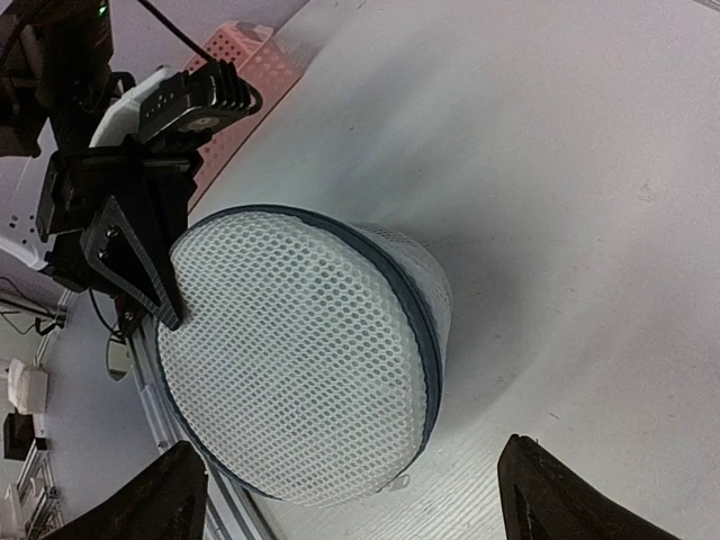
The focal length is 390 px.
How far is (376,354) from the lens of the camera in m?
0.144

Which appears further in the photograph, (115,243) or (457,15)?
(457,15)

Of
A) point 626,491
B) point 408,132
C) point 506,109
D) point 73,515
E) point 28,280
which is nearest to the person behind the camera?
point 626,491

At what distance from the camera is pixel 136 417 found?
17.13 inches

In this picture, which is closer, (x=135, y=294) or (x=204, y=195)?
(x=135, y=294)

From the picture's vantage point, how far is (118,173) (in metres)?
0.173

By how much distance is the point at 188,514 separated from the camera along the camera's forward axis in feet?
0.270

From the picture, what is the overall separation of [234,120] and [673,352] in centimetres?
30.0

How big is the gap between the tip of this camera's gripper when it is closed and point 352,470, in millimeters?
77

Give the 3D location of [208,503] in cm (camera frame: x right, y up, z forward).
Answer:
(-14.8, -23.8, 32.9)

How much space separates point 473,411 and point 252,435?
0.157m

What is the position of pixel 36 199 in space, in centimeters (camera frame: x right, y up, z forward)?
(-56.1, 12.7, 52.0)

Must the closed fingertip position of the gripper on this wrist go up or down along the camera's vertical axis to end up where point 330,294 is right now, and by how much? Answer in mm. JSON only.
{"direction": "up", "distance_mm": 42}

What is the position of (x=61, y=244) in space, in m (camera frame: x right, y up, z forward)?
(-0.380, 0.034, 0.405)

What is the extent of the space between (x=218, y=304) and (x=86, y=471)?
1.895ft

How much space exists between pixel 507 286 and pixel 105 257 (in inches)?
10.68

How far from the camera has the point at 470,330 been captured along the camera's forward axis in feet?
0.902

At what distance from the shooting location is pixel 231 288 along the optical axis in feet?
0.568

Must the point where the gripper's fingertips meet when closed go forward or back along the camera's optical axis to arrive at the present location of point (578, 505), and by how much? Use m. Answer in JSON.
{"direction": "back", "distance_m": 0.036}

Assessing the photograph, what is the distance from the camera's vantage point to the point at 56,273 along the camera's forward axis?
0.409 meters

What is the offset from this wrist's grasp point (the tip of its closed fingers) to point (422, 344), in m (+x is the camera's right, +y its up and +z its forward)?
(0.025, 0.024, 0.047)

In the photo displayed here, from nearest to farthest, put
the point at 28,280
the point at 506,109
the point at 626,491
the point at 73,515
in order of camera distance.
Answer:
1. the point at 626,491
2. the point at 506,109
3. the point at 73,515
4. the point at 28,280

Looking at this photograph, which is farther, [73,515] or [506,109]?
[73,515]

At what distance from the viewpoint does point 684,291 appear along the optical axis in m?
0.199

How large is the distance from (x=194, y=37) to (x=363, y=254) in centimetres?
60.9

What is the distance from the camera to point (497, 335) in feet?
0.863

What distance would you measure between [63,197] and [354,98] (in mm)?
343
